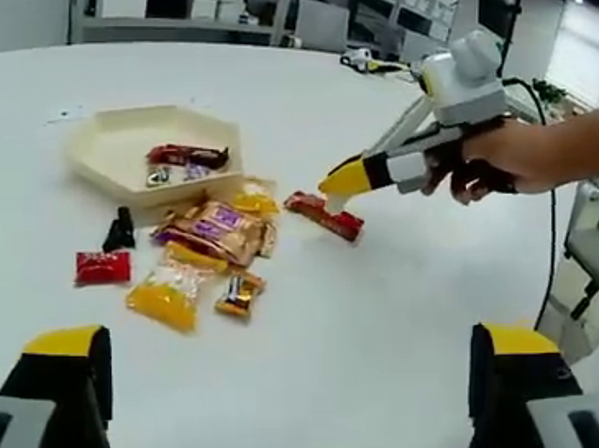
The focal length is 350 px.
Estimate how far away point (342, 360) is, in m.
0.220
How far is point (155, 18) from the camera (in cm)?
198.1
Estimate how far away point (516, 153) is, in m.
0.254
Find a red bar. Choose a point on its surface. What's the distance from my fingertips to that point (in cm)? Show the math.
Where the fingertips would meet: pixel (282, 312), depth ≈ 12.4 cm
Red bar: pixel (324, 217), depth ≈ 35.7 cm
Ahead = object depth − fingertip depth = 35.7 − 12.4 = 23.3 cm
Right of the fingertips ≈ 3.9 cm
Down from the fingertips ≈ -1.0 cm
Total distance = √(ahead² + right² + down²) = √(23.3² + 3.9² + (-1.0)²) = 23.6 cm
